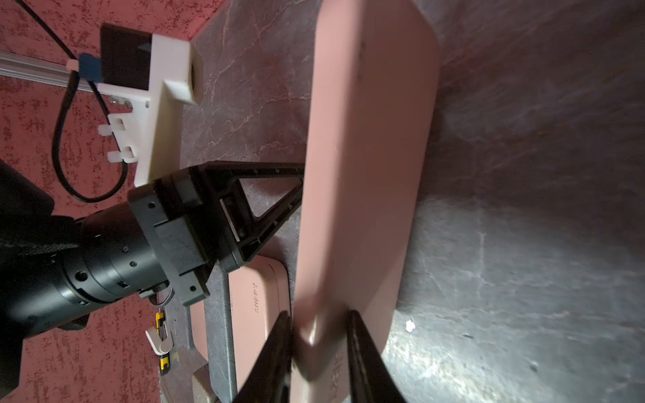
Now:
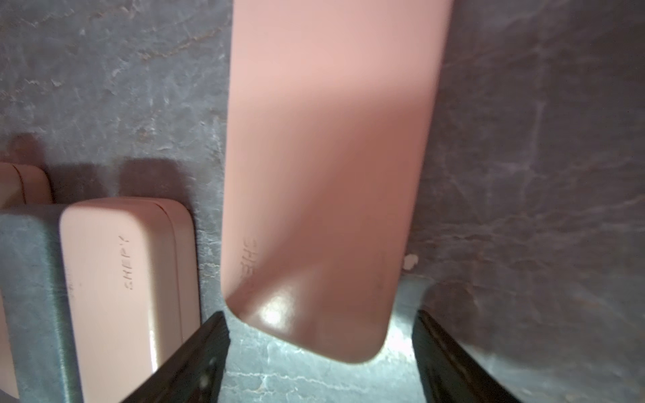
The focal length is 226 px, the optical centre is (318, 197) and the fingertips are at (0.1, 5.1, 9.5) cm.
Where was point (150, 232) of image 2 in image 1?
[266, 282]
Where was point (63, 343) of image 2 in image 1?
[228, 334]
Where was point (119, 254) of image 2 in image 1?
[252, 292]
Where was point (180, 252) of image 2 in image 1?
[280, 294]
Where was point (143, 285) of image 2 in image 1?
[263, 311]
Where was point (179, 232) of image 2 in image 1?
[280, 282]
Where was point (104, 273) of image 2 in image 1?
[246, 301]
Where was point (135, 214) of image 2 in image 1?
[259, 272]
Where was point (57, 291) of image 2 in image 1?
[226, 305]
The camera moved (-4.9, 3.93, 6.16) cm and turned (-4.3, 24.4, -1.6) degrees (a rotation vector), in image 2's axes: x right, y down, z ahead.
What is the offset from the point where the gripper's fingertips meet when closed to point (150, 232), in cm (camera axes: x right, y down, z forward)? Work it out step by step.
Same point in image 1: (266, 282)
Lens distortion: small, but non-square pixels can throw off triangulation
Depth ≈ 11.0 cm
Right of the camera = (x − centre x) × depth / focal length = (150 − 318) × 11.0 / 226 = -8.2 cm
Down from the camera = (y − centre y) × depth / focal length = (232 − 197) × 11.0 / 226 = 1.7 cm
From the fingertips = (right, down, depth) − fingertips = (-8.2, 1.7, 11.0) − (0.1, 5.1, 9.5) = (-8.3, -3.4, 1.5) cm
Between the fingers? no
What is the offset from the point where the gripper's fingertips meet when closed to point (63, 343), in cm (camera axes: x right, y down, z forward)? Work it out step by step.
Same point in image 1: (228, 334)
Lens distortion: small
Without the rotation = (228, 334) rotated by (4.3, -24.4, 1.6) degrees = (87, 347)
Disparity in x = 87 − 63 = 24 px
Pixels from centre = 87 − 318 = -231 px
Depth = (focal length × move right − pixels from centre × move ahead) / disparity = (226 × (-4.9) − (-231) × 6.16) / 24 = (-1107.4 − (-1422.96)) / 24 = 315.56 / 24 = 13.1 cm
Right of the camera ≈ -14.8 cm
Down from the camera ≈ 7.9 cm
From the fingertips = (right, down, depth) − fingertips = (-14.8, 7.9, 13.1) − (0.1, 5.1, 9.5) = (-14.9, 2.8, 3.6) cm
Between the fingers? no
